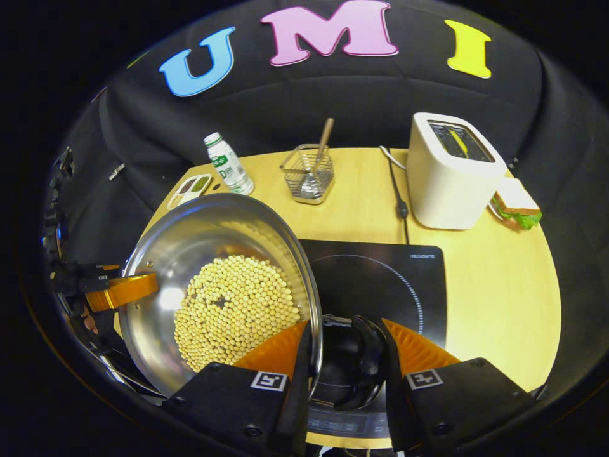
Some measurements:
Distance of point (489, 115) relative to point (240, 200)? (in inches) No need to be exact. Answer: 31 in
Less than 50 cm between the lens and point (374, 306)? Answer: yes
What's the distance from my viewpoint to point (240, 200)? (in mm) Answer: 180 mm
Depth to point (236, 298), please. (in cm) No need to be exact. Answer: 19 cm
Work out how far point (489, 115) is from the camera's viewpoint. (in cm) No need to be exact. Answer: 36 cm
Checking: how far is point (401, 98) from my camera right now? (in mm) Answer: 445 mm
